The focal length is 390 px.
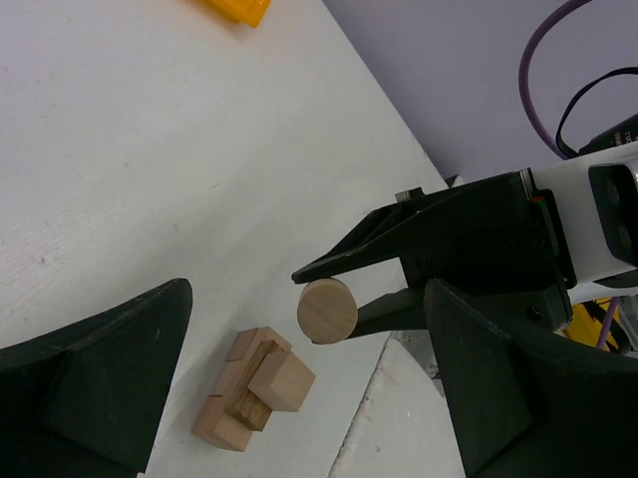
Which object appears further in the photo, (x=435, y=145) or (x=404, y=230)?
(x=435, y=145)

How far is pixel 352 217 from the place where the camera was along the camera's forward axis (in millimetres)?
532

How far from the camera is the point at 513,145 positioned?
2.398 ft

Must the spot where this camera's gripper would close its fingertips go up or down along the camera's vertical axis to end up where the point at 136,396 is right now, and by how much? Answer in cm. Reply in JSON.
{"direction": "down", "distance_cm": 1.8}

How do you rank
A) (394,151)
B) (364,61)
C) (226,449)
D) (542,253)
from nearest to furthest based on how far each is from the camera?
(542,253) < (226,449) < (394,151) < (364,61)

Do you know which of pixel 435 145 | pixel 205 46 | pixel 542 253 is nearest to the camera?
pixel 542 253

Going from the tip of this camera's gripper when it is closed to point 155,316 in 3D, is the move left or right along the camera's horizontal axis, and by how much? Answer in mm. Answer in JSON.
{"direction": "left", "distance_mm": 44}

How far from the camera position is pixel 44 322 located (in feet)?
0.857

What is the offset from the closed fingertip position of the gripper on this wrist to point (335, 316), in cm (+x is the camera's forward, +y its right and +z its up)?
(6.5, 1.4, -1.6)

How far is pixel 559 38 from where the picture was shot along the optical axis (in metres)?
0.605

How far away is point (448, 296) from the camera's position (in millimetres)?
125

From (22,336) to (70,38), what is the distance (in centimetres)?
24.8

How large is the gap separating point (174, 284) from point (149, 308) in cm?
2.3

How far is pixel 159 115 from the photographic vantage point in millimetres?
374

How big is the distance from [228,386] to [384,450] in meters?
0.230

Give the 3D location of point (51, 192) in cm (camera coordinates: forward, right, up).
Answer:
(28.6, -20.4, 3.7)

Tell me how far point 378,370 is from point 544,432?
42.3 cm

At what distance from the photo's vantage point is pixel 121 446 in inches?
3.87

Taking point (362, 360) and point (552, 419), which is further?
point (362, 360)

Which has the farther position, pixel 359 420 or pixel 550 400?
pixel 359 420

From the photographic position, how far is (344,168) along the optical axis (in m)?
0.555

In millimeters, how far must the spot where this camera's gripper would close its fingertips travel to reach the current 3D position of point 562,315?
124

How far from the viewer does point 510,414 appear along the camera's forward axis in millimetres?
84

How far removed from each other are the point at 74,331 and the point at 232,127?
0.377 metres

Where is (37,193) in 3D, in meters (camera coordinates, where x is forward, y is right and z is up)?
(0.279, -0.209, 0.035)

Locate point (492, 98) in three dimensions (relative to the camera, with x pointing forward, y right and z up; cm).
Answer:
(69.0, 30.0, 25.8)

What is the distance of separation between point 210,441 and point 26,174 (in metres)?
0.246
